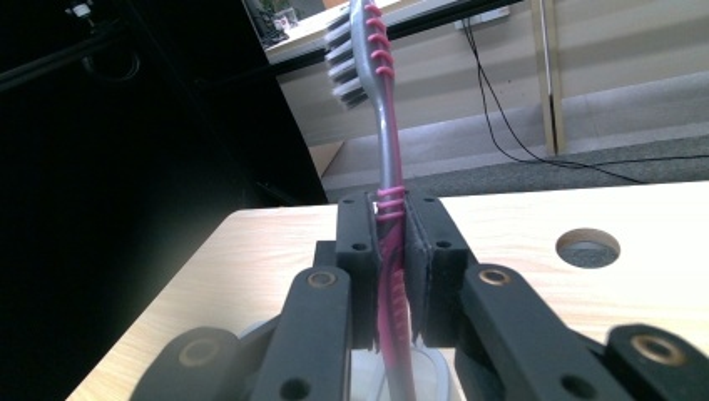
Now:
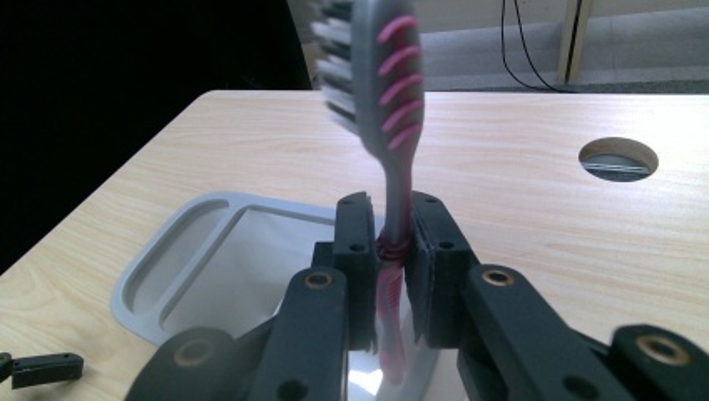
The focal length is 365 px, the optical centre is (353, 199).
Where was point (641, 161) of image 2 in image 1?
[607, 245]
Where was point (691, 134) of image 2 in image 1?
[642, 221]
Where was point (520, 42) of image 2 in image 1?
[504, 122]
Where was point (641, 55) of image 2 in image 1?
[619, 122]
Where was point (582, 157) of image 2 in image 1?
[559, 248]
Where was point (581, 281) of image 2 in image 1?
hidden
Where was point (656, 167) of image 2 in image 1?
[619, 252]
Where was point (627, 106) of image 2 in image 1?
[589, 199]
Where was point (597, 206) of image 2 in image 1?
[576, 292]
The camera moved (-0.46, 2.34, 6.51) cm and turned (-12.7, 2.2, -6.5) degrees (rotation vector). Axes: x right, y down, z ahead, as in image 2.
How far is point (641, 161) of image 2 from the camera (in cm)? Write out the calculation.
In image 1: (607, 245)
Lens distortion: small
Without the rotation = (607, 245) rotated by (12.7, -2.2, 6.5) degrees = (582, 190)
Disparity in x = 582 - 641 = -59 px
Pixels from centre = 582 - 353 = 229 px
Depth = (focal length * move right - pixels from centre * move ahead) / disparity = (365 * (-0.46) - 229 * 6.51) / (-59) = (-167.9 - 1490.79) / (-59) = -1658.69 / (-59) = 28.1 cm
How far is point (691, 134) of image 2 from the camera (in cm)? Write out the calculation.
In image 1: (642, 221)
Lens distortion: small
Without the rotation = (642, 221) rotated by (12.7, -2.2, 6.5) degrees = (621, 171)
Disparity in x = 621 - 691 = -70 px
Pixels from centre = 621 - 353 = 268 px
Depth = (focal length * move right - pixels from centre * move ahead) / disparity = (365 * (-0.46) - 268 * 6.51) / (-70) = (-167.9 - 1744.68) / (-70) = -1912.58 / (-70) = 27.3 cm
